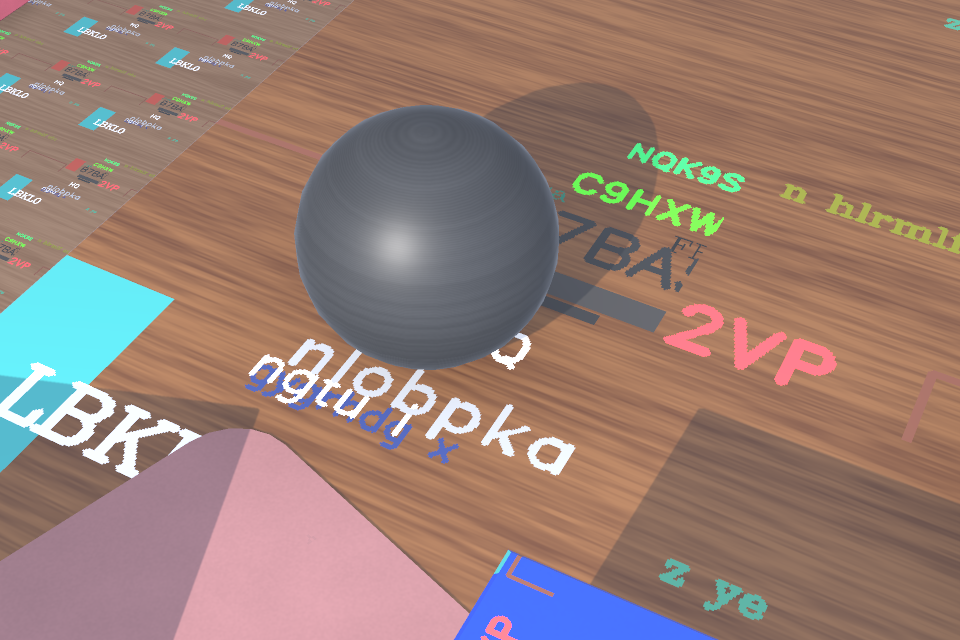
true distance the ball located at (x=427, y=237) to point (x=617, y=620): 10 cm
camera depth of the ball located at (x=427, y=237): 26 cm
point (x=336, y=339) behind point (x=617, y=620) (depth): 12 cm
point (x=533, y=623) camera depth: 19 cm
